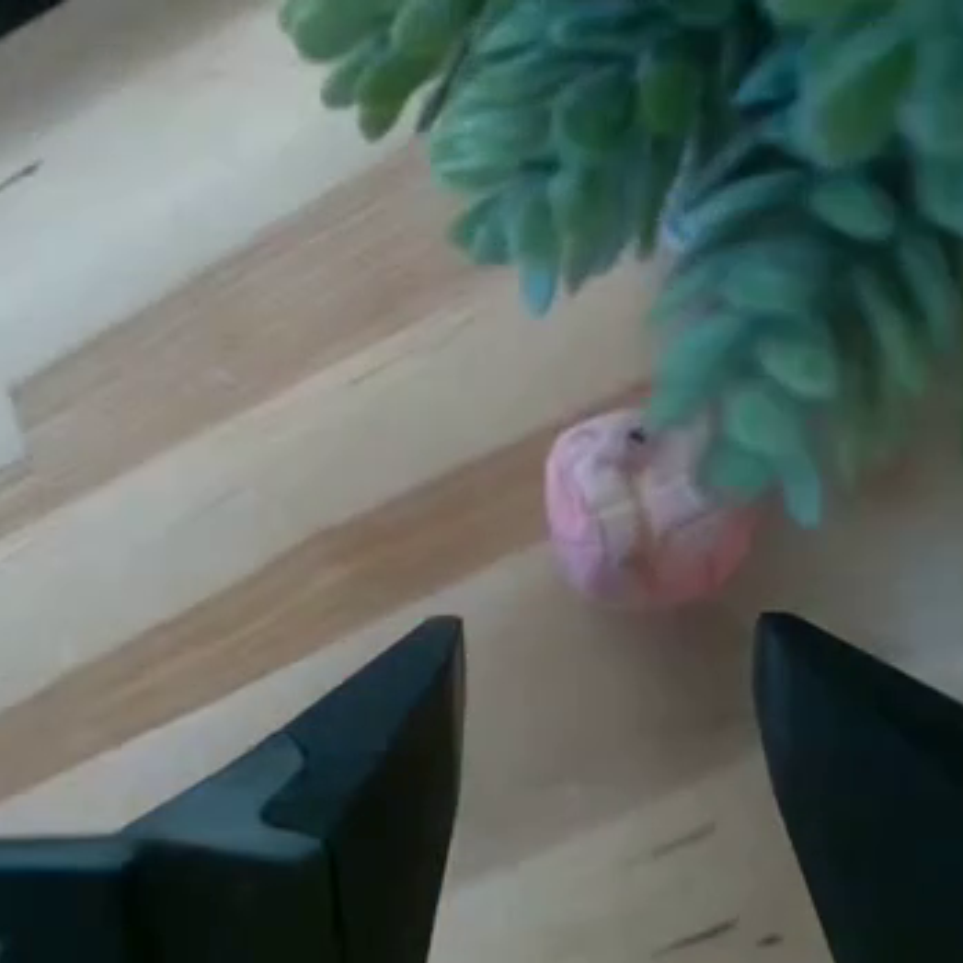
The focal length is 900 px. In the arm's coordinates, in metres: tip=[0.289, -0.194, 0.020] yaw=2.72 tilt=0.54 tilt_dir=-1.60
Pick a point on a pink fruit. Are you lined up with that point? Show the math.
Pink fruit: at (644, 509)
Spot straight below the gripper: (648, 643)
Gap right in the picture: about 0.002 m
Gap up in the picture: about 0.018 m
Picture right, in the arm's axes = (cos(yaw), sin(yaw)) = (cos(2.72), sin(2.72)) = (-0.912, 0.409)
Picture up, in the arm's axes = (-sin(yaw), cos(yaw)) = (-0.409, -0.912)
Move = gap right * picture right + gap up * picture up = 0.002 * (-0.912, 0.409) + 0.018 * (-0.409, -0.912) = (-0.009, -0.016) m
New position = tip + move = (0.289, -0.194) + (-0.009, -0.016) = (0.280, -0.210) m
Length of the move = sqrt((-0.009)^2 + (-0.016)^2) = 0.018 m
Lined up (within 0.02 m)? 0.018 < 0.02, so yes
